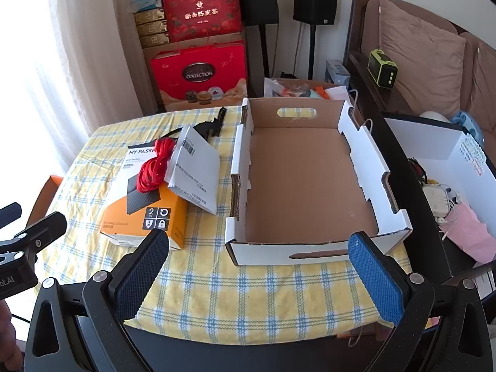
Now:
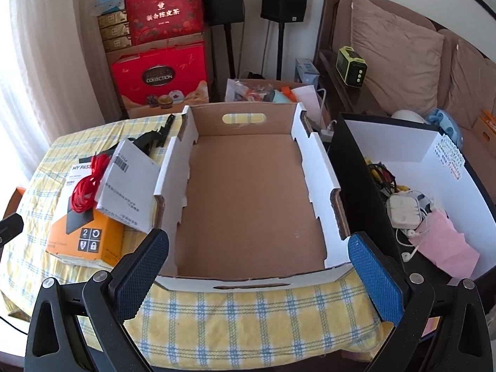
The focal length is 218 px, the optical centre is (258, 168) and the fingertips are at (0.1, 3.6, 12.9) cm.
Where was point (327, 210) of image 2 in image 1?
[378, 191]
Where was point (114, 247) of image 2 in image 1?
[180, 226]
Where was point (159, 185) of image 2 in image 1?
[236, 165]
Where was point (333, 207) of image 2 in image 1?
[385, 187]
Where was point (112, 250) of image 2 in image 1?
[179, 228]
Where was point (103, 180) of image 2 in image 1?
[171, 161]
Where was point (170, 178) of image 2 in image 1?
[242, 161]
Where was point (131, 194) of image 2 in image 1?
[198, 176]
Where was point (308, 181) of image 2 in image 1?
[357, 169]
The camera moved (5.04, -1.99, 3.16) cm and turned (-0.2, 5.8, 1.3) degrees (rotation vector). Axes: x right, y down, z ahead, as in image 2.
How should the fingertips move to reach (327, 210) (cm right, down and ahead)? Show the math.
In image 1: (378, 191)
Lens distortion: too large to triangulate
Estimated depth ≈ 21.8 cm
Right of the camera ≈ 7.2 cm
Down from the camera ≈ 4.4 cm
From the fingertips = (right, down, depth) - fingertips = (7.2, 4.4, 21.8) - (0.1, 3.6, 12.9) = (7.1, 0.8, 8.9) cm
Between the fingers? no
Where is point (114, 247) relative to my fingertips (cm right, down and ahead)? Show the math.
In image 1: (180, 226)
Lens distortion: too large to triangulate
Estimated depth ≈ 19.2 cm
Right of the camera ≈ -16.1 cm
Down from the camera ≈ 8.8 cm
From the fingertips = (right, down, depth) - fingertips = (-16.1, 8.8, 19.2) - (0.1, 3.6, 12.9) = (-16.2, 5.2, 6.3) cm
Between the fingers? no
